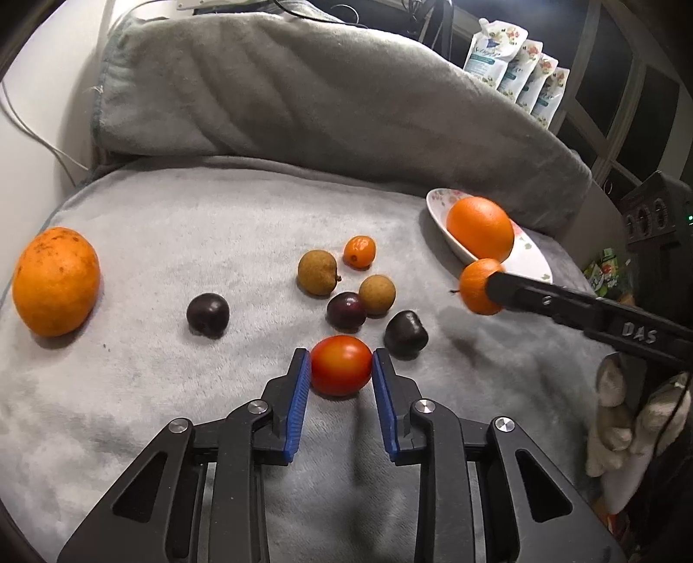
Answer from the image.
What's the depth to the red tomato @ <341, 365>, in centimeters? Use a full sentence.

From where the picture was taken, the red tomato @ <341, 365> is about 11.8 cm away.

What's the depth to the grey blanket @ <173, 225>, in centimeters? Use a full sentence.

From where the picture was taken, the grey blanket @ <173, 225> is about 18.3 cm away.

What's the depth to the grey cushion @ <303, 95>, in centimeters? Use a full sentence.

From where the picture was taken, the grey cushion @ <303, 95> is about 22.0 cm away.

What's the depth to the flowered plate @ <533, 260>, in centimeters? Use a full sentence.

From where the picture was taken, the flowered plate @ <533, 260> is about 27.3 cm away.

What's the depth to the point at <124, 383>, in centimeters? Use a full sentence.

From where the picture was taken, the point at <124, 383> is about 9.7 cm away.

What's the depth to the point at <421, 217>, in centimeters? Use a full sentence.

From where the picture was taken, the point at <421, 217> is about 29.3 cm away.

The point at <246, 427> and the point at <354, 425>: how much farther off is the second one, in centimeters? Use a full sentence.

From the viewpoint, the point at <354, 425> is farther than the point at <246, 427> by approximately 5.3 cm.

